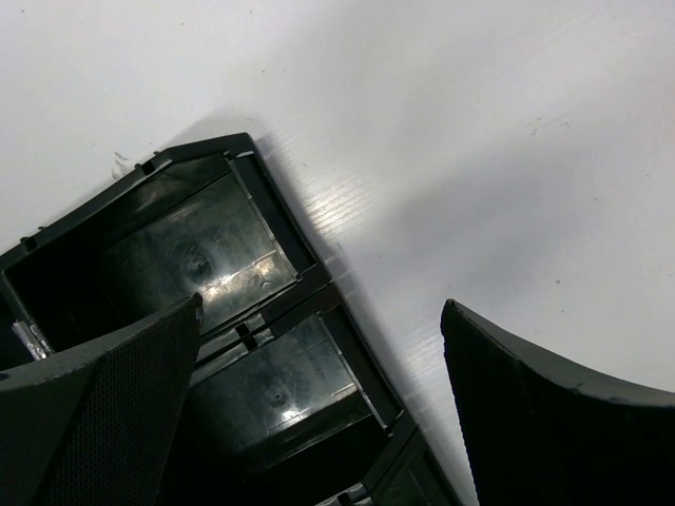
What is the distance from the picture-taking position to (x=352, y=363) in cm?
28.1

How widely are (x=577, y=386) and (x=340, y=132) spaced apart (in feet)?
0.86

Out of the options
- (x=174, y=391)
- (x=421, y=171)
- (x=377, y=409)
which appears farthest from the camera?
(x=421, y=171)

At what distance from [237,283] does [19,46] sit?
0.844ft

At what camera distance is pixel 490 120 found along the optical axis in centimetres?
29.4

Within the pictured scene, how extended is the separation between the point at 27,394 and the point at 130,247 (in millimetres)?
286

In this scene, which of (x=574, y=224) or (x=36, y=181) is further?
(x=36, y=181)

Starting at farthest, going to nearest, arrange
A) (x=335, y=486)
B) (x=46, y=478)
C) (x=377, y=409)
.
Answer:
(x=377, y=409)
(x=335, y=486)
(x=46, y=478)

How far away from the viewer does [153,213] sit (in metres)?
0.31

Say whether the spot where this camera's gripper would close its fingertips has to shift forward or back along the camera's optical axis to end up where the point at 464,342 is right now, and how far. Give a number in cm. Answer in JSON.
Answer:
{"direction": "back", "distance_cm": 2.9}

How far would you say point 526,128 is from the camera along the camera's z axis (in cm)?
29.2

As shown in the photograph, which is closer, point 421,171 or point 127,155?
point 421,171

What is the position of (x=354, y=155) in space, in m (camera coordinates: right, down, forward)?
(0.014, -0.074, 0.307)

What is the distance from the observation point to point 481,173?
11.76 inches

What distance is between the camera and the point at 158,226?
0.32 m

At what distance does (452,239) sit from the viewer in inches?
12.03

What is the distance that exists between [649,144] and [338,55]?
22.8cm

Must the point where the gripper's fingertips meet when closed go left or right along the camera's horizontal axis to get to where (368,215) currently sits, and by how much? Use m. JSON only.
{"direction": "right", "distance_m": 0.030}

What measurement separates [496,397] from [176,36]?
33.5 centimetres

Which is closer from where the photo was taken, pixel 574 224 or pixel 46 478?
pixel 46 478

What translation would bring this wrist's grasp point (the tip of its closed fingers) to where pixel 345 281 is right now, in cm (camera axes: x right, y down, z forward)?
(1.3, 0.3, 16.8)

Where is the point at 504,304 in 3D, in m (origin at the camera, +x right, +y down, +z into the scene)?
(0.125, 0.036, 0.306)

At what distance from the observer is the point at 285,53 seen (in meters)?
0.30

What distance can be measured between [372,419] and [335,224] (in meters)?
0.15

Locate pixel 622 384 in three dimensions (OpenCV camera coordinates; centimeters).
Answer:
(5.4, 2.4, 7.7)

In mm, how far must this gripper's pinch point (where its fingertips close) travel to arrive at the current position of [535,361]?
78

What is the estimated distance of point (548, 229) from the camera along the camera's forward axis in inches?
11.71
